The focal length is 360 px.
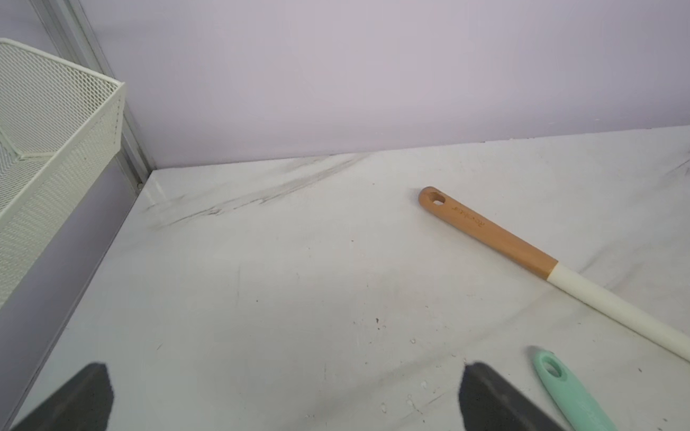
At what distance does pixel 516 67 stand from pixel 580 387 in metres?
0.30

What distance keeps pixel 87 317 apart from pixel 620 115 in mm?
620

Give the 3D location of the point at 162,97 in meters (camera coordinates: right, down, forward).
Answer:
(-0.244, -0.148, 0.433)

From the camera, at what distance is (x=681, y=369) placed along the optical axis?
0.934 feet

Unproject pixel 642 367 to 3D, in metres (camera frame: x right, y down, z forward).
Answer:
(0.196, 0.094, 0.286)

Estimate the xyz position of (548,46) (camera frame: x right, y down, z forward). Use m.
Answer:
(0.215, -0.173, 0.408)

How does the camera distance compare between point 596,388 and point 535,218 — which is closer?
point 596,388

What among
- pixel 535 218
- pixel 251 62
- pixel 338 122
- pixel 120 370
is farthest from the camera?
pixel 338 122

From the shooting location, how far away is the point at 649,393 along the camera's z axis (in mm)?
275

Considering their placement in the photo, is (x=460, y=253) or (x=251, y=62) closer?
(x=460, y=253)

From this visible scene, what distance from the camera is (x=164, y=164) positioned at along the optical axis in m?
0.51

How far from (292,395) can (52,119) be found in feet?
0.92

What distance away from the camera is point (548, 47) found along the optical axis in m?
0.41

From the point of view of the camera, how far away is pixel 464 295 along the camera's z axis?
0.33 metres

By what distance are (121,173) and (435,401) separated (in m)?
0.45

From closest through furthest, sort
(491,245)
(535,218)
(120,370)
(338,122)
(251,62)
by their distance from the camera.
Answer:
(120,370) → (491,245) → (535,218) → (251,62) → (338,122)

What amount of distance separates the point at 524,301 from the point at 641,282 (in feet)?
0.29

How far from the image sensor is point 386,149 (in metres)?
0.49

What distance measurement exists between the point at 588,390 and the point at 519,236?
0.411 feet

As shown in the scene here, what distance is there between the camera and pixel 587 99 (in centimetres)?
44.9

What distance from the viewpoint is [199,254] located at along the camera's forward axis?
369 millimetres

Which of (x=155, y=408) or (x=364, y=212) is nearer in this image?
(x=155, y=408)

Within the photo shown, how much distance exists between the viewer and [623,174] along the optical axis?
1.332 feet
